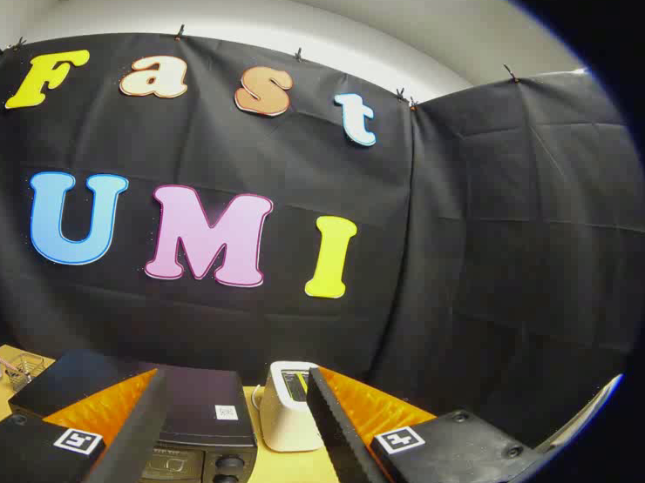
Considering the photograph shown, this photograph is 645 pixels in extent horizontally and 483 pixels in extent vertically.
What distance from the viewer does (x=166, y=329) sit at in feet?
2.296

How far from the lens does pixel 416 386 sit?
98.1 centimetres

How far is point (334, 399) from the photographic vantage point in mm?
106

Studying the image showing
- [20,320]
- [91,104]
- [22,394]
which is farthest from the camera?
[91,104]

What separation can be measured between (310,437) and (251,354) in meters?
0.498

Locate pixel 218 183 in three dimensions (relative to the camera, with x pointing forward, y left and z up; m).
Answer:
(0.803, 0.304, 0.207)

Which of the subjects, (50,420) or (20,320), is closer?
(50,420)

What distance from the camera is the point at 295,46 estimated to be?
0.998 meters

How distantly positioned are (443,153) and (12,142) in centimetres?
167.5

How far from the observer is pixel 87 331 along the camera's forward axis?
1.885 ft

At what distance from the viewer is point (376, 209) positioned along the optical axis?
3.612 ft

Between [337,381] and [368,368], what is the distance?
1.103 meters

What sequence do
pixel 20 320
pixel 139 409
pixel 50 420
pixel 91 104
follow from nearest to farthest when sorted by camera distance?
pixel 50 420, pixel 139 409, pixel 20 320, pixel 91 104

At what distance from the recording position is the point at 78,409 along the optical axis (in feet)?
0.198

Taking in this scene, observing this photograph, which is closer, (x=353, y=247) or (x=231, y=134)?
(x=231, y=134)

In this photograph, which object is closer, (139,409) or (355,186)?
(139,409)

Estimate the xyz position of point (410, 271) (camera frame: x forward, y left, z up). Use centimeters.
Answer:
(114.1, -36.8, -13.5)

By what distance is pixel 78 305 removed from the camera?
0.568 metres

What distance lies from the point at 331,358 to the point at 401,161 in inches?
38.06

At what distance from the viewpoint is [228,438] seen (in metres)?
0.239

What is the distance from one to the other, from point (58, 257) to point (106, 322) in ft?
0.881

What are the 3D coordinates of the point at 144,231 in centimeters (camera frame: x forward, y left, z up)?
(68.8, 49.3, 4.0)

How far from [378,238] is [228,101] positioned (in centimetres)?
78.8
